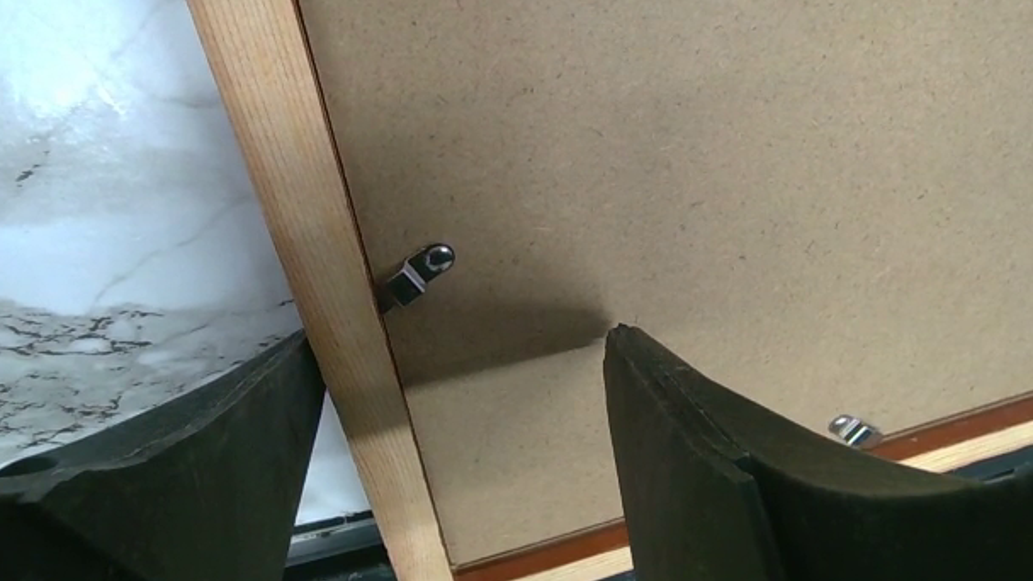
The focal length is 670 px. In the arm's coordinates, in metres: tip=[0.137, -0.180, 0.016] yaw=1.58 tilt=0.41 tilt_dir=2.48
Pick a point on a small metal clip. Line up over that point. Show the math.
Small metal clip: pixel (422, 267)
Spot straight below the gripper: (463, 329)
Gap right in the picture ≈ -0.009 m
Gap up in the picture ≈ 0.018 m
Picture right, in the arm's axes = (cos(yaw), sin(yaw)) = (cos(1.58), sin(1.58)) = (-0.009, 1.000)
Picture up, in the arm's axes = (-sin(yaw), cos(yaw)) = (-1.000, -0.009)
Move = gap right * picture right + gap up * picture up = -0.009 * (-0.009, 1.000) + 0.018 * (-1.000, -0.009) = (-0.018, -0.009) m
Goal = tip + move = (0.137, -0.180) + (-0.018, -0.009) = (0.119, -0.189) m
Length of the move = sqrt((-0.018)^2 + (-0.009)^2) = 0.02012 m
Lined up to begin with (within 0.02 m)? 0.02012 >= 0.02, so no
